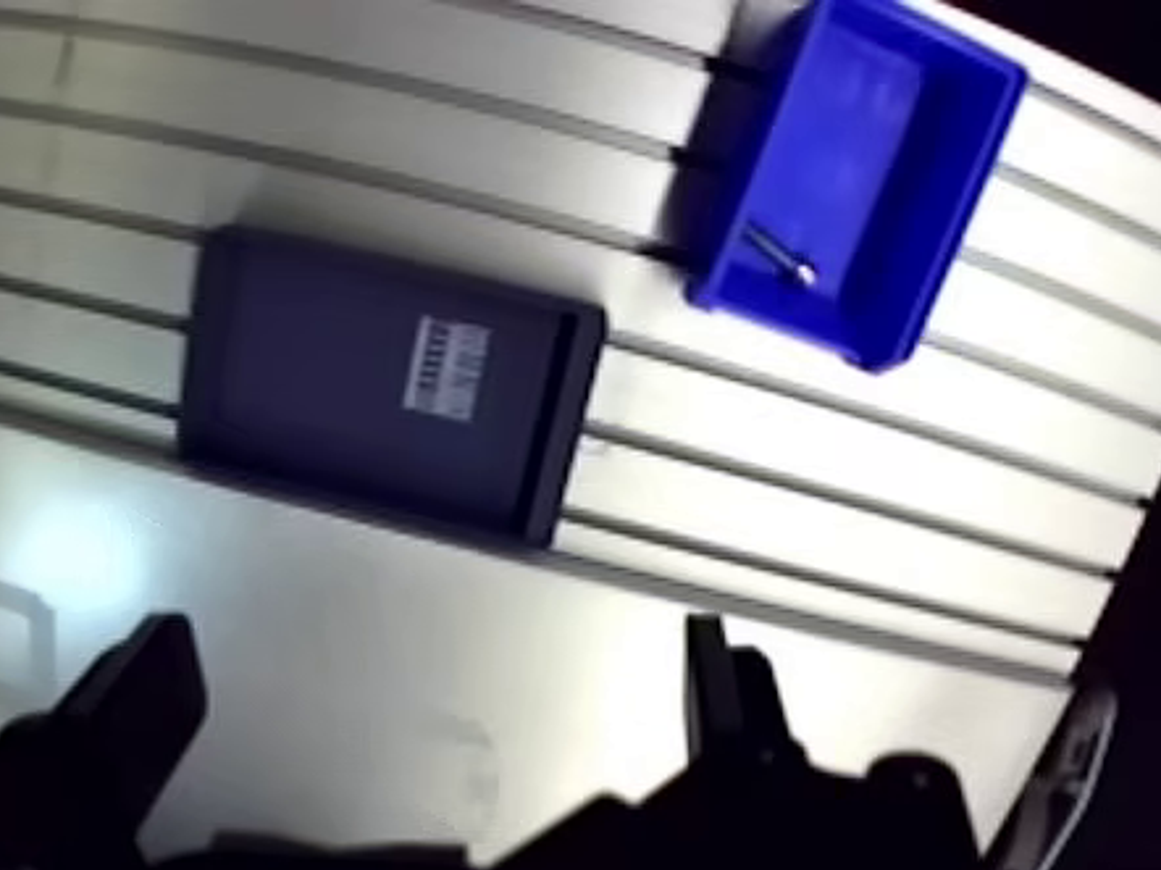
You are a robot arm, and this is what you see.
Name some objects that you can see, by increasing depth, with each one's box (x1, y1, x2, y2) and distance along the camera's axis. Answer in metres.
blue plastic bin: [688, 0, 1024, 371]; 0.474 m
dark gray plastic box: [179, 229, 607, 547]; 0.516 m

